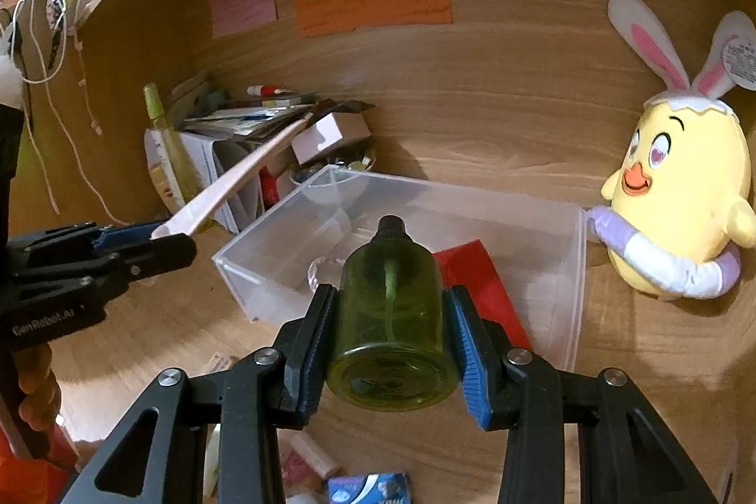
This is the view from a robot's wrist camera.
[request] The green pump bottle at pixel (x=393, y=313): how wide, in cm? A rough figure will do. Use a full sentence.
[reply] Measured across, the green pump bottle at pixel (x=393, y=313) comes to 3 cm.
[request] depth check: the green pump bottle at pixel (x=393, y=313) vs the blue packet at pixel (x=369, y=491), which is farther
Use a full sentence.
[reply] Between the green pump bottle at pixel (x=393, y=313) and the blue packet at pixel (x=369, y=491), the one lying at greater depth is the blue packet.
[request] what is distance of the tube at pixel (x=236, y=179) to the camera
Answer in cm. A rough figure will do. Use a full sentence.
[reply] The camera is separated from the tube at pixel (x=236, y=179) by 17 cm.
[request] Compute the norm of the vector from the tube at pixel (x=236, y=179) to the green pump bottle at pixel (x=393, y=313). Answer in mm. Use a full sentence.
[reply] The segment joining the tube at pixel (x=236, y=179) and the green pump bottle at pixel (x=393, y=313) has a length of 132 mm.
